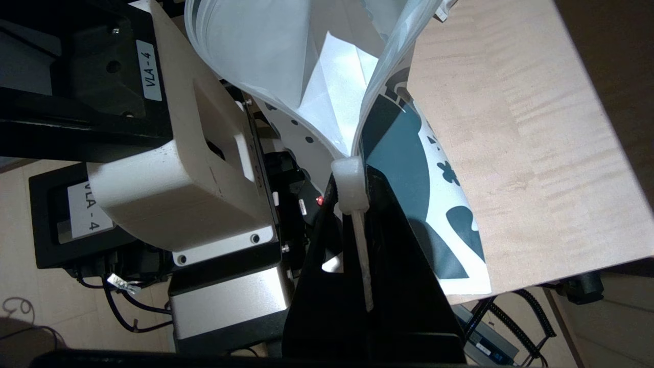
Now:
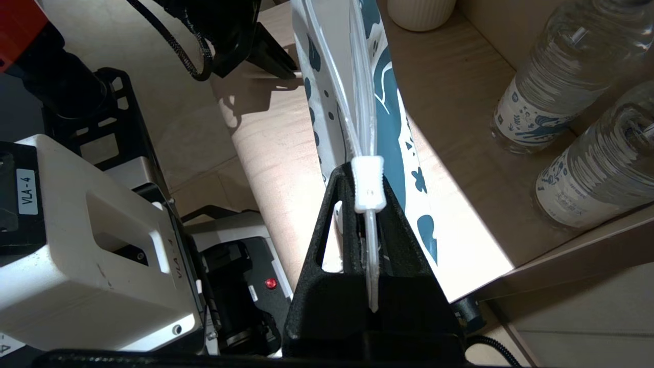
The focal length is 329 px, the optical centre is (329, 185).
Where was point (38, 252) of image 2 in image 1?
[164, 147]
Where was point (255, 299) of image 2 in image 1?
[304, 213]
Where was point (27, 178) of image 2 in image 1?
[147, 53]
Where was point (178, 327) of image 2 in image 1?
[255, 236]
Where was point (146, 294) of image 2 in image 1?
[242, 203]
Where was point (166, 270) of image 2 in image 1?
[251, 178]
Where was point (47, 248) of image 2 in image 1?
[174, 144]
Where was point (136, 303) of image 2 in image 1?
[234, 211]
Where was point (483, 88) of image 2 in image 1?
out of view
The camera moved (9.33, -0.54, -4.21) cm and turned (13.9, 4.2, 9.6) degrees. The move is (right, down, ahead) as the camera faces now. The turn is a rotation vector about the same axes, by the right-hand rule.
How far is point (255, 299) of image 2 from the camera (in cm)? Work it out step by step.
Match in image 1: (304, 213)
Lens distortion: small
Corrected for the turn = (304, 213) rotated by (-13.9, -4.2, -9.6) degrees = (290, 303)
Parallax in x = 290 - 255 = 35 px
Pixels from centre = 290 - 329 = -39 px
Depth = (focal length · move right - pixels from centre · move ahead) / parallax = (329 · 9.33 - (-39) · (-4.21)) / 35 = (3069.57 - 164.19) / 35 = 2905.38 / 35 = 83.0 cm
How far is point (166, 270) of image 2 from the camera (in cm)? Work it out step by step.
Match in image 1: (251, 178)
Lens distortion: small
Corrected for the turn = (251, 178) rotated by (-13.9, -4.2, -9.6) degrees = (229, 275)
Parallax in x = 229 - 166 = 63 px
Pixels from centre = 229 - 329 = -100 px
Depth = (focal length · move right - pixels from centre · move ahead) / parallax = (329 · 9.33 - (-100) · (-4.21)) / 63 = (3069.57 - 421) / 63 = 2648.57 / 63 = 42.0 cm
